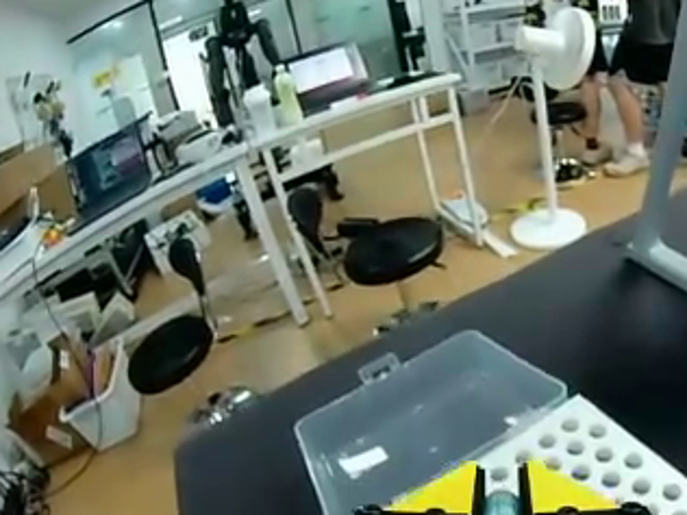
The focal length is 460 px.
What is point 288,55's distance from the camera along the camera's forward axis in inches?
209.91

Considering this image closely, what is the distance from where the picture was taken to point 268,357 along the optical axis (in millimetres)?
1791

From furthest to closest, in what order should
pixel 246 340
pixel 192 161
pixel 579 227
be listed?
pixel 246 340, pixel 579 227, pixel 192 161

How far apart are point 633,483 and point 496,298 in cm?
24.0

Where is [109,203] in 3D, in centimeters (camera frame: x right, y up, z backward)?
(-87.7, 20.4, -153.4)

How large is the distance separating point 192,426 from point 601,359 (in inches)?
63.61

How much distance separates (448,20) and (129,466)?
4.55 meters

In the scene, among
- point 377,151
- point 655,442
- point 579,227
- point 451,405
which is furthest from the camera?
point 377,151

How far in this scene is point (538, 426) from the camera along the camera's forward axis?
180 mm

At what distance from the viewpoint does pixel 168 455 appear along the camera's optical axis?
1.50 metres

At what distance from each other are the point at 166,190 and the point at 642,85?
218.4 cm

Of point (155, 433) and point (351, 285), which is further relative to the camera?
point (351, 285)

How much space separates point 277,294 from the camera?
2.17 meters

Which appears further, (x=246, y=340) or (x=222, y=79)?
(x=222, y=79)

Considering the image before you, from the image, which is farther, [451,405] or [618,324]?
[618,324]

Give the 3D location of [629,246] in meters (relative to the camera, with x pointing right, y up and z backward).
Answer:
(0.248, 0.013, -0.350)

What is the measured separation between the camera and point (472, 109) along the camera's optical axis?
4.11 m

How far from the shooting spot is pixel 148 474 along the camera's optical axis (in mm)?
1450

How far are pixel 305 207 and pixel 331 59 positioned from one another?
33.32 inches

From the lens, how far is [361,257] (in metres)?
1.39

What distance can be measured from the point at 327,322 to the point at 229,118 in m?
1.74

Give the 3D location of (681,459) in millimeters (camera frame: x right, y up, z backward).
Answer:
(179, -114, -186)

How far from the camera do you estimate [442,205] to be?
2228mm
